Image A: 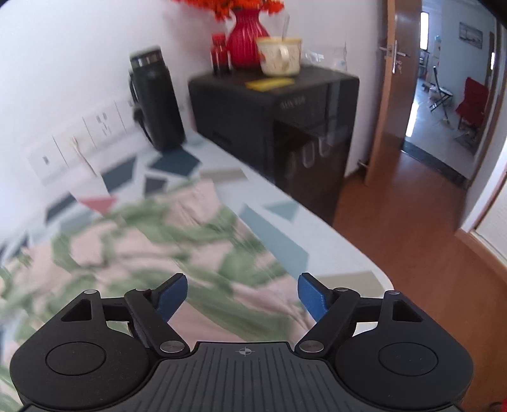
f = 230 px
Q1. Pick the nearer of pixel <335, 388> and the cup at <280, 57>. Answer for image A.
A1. pixel <335, 388>

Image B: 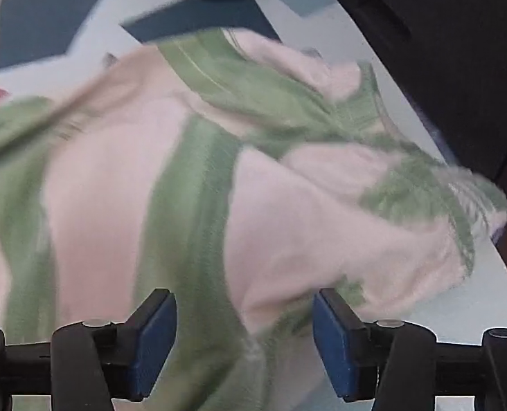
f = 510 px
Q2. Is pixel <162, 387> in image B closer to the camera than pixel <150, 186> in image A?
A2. yep

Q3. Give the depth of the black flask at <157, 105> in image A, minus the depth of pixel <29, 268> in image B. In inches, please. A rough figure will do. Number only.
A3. 9

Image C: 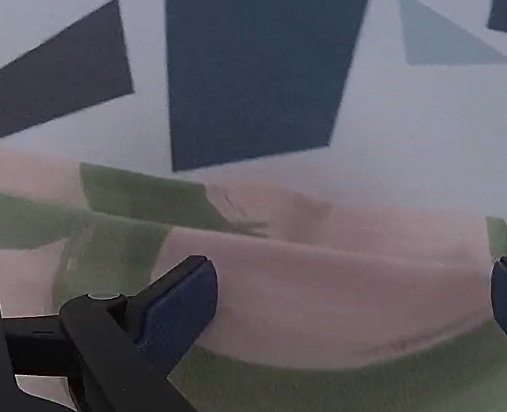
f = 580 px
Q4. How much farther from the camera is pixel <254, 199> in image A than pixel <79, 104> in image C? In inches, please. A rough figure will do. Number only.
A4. 6

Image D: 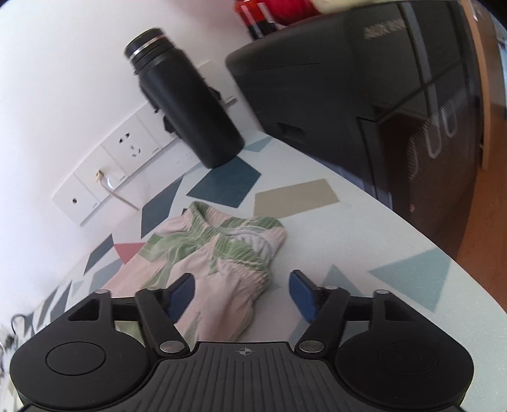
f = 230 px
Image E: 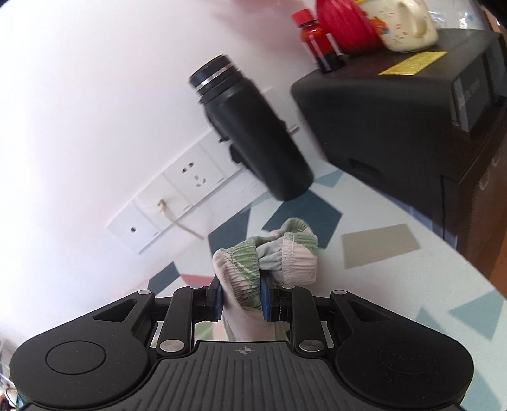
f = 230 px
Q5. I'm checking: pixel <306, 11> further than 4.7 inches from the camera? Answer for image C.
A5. yep

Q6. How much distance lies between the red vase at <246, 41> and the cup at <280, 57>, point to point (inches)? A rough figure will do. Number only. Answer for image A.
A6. 4

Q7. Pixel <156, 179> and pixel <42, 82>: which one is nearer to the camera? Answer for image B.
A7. pixel <156, 179>

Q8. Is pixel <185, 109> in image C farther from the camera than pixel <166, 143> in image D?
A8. nope

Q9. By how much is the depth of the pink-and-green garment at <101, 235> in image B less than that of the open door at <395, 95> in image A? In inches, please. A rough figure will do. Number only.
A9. 32

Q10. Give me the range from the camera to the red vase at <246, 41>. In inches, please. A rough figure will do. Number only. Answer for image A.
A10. 16

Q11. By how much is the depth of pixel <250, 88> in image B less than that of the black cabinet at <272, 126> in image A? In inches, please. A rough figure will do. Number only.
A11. 4

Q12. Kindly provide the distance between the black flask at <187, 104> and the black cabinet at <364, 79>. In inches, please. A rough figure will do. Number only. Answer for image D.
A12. 10

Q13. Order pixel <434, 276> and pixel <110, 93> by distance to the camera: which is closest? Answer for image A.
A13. pixel <110, 93>

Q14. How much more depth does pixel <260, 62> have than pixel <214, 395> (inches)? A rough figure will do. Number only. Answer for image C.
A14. 3

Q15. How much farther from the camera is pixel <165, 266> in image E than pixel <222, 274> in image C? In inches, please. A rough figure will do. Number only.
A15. 12

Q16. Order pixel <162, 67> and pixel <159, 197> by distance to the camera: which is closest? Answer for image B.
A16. pixel <159, 197>

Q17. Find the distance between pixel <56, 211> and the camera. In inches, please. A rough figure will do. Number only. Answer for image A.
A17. 17

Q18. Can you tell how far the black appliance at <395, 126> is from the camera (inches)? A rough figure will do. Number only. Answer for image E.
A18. 7

